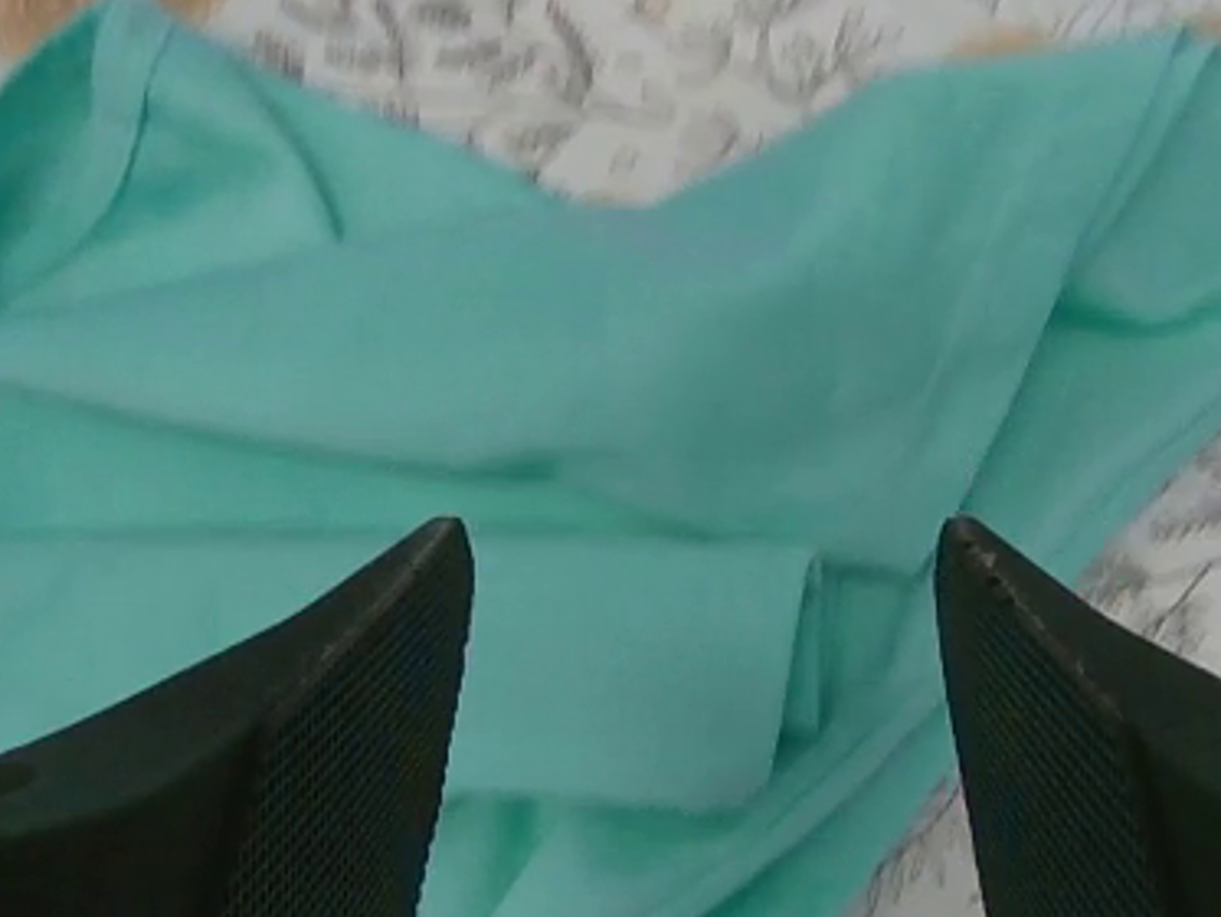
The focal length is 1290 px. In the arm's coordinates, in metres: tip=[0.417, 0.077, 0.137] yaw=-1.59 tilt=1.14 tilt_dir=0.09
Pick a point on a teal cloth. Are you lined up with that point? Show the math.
Teal cloth: pixel (8, 450)
Spot straight below the gripper: (833, 620)
Gap right in the image ≈ -0.198 m
Gap up in the image ≈ 0.041 m
Image right, in the arm's axes = (cos(yaw), sin(yaw)) = (cos(-1.59), sin(-1.59)) = (-0.019, -1.000)
Image up, in the arm's axes = (-sin(yaw), cos(yaw)) = (1.000, -0.019)
Move = gap right × image right + gap up × image up = -0.198 × (-0.019, -1.000) + 0.041 × (1.000, -0.019) = (0.045, 0.197) m
New position = tip + move = (0.417, 0.077) + (0.045, 0.197) = (0.462, 0.274) m
Distance to move = √(0.045² + 0.197²) = 0.202 m
Lined up (within 0.02 m)? 0.202 ≥ 0.02, so no
